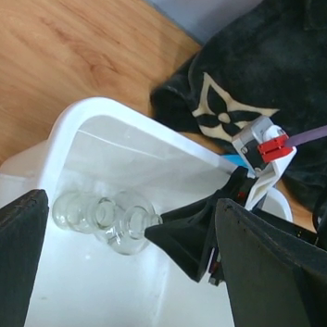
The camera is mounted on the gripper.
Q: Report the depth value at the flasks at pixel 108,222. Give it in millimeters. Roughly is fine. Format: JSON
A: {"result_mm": 382}
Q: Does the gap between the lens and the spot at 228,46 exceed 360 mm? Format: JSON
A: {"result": true}
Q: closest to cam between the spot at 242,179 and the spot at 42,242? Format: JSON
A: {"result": "spot at 42,242"}
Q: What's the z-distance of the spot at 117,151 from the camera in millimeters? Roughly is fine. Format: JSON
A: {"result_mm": 351}
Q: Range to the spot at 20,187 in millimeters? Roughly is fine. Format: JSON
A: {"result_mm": 253}
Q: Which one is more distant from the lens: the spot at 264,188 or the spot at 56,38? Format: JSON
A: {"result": "spot at 56,38"}
